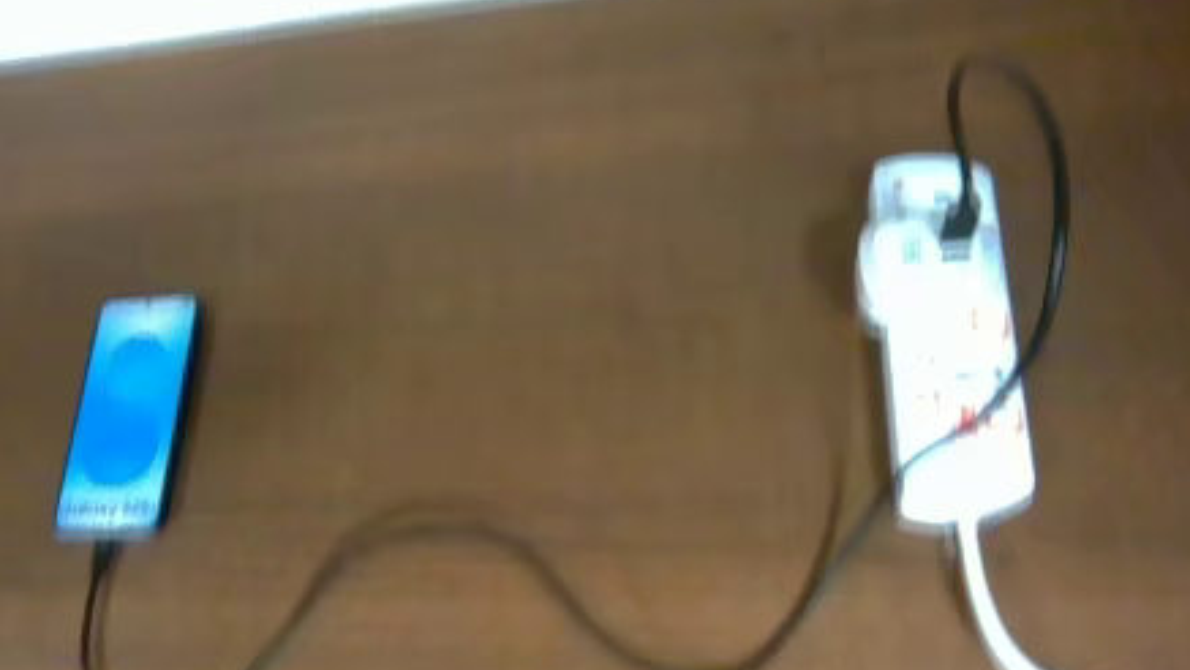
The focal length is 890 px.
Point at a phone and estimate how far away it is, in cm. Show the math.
Position in the image: (113, 505)
Opposite edges: (107, 541), (150, 297)
Span in pixels = sqrt((150 - 107)^2 + (541 - 297)^2) = 248 px
True span: about 16.5 cm
Distance from the camera = focal length * true span / span in pixels = 890 * 16.5 / 248 = 59.2 cm
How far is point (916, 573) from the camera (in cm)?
45.8
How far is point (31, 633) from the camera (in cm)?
52.9
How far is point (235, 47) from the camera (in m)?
0.669
